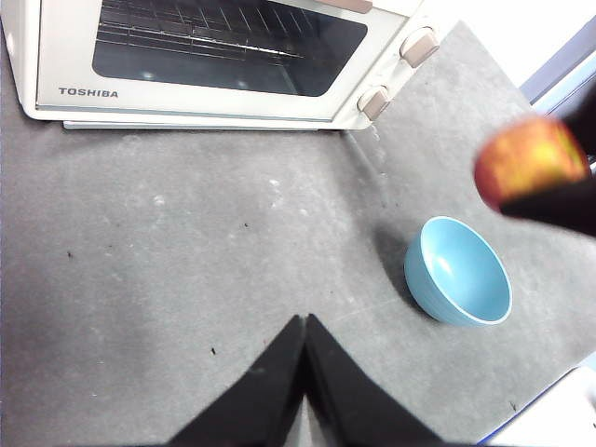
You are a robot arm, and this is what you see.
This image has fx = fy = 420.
Along the approach vector, what's the offset from the TCP to the apple? Use a full sentence.

The approach-axis offset between the TCP and the apple is 0.097 meters.

Please give the horizontal and the vertical move that line up the jaws with the apple. Use a full sentence.

To center the apple on the tool axis, the gripper moves 0.109 meters right and 0.024 meters up.

Where is the bowl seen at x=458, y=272 left-right relative to the gripper fingers, and how far? Use a full sentence.

Laterally, the bowl lies away from the gripper tips by 0.176 meters right.

